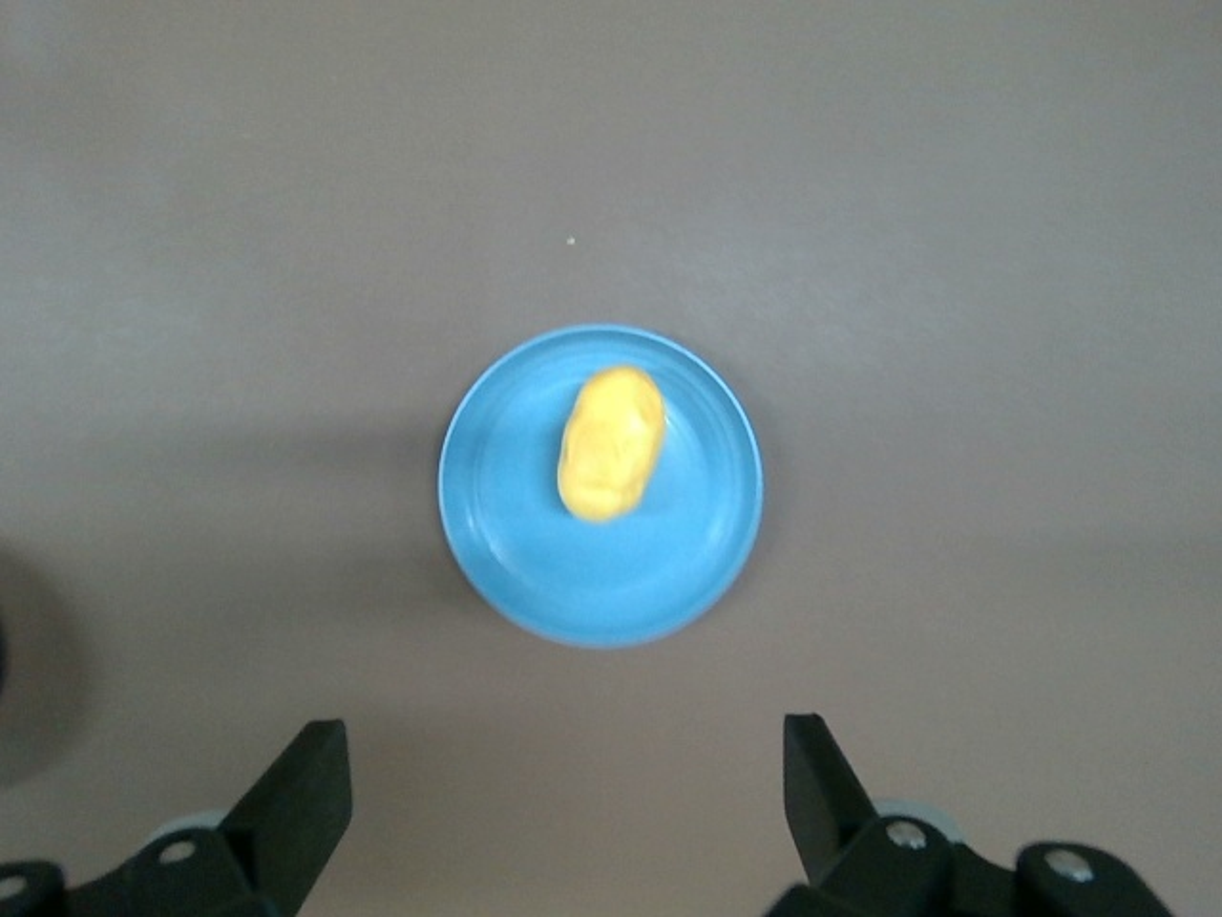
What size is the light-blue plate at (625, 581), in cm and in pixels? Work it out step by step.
True span ≈ 19.7 cm
Edges: (440, 486), (762, 486)
Span in pixels = 762 - 440 = 322 px
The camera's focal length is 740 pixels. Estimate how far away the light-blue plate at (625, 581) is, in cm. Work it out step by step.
Depth = focal length · true span / span in pixels = 740 · 19.7 / 322 = 45.3 cm
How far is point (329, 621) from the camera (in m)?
0.48
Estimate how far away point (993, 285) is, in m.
0.45
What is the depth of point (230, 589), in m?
0.48
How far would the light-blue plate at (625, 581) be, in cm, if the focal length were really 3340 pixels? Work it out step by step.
Depth = focal length · true span / span in pixels = 3340 · 19.7 / 322 = 204.3 cm
